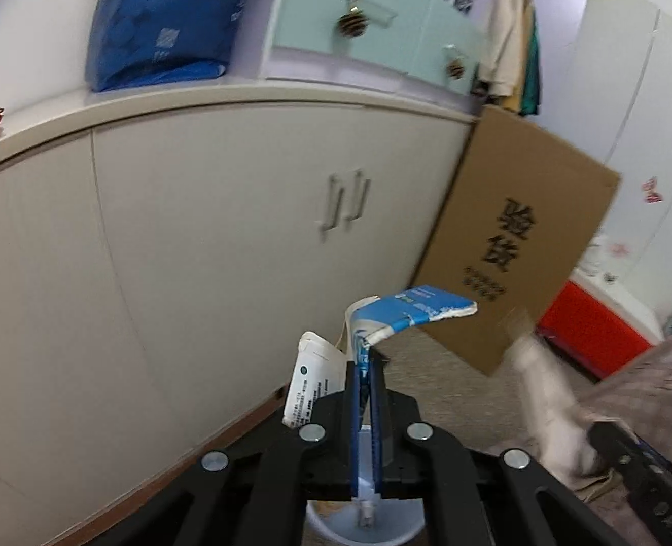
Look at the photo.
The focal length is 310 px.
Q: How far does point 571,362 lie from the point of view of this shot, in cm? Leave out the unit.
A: 111.3
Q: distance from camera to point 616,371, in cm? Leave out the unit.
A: 91.9
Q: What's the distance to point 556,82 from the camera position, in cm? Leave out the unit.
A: 93.7
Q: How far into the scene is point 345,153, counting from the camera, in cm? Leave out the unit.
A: 47.2
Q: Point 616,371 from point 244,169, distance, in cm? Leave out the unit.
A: 157.1
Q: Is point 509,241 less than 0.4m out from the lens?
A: No
